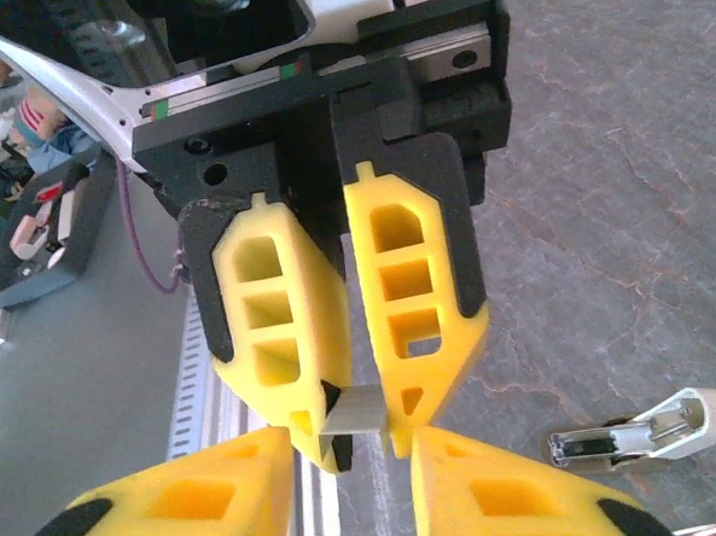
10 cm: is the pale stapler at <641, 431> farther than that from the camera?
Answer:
yes
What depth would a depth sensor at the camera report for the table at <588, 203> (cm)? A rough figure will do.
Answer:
38 cm
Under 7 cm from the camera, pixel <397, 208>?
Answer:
no
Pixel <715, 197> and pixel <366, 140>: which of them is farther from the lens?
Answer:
pixel <715, 197>
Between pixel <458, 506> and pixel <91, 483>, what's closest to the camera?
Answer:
pixel <458, 506>
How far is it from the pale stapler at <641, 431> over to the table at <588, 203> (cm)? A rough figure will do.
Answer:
18 cm
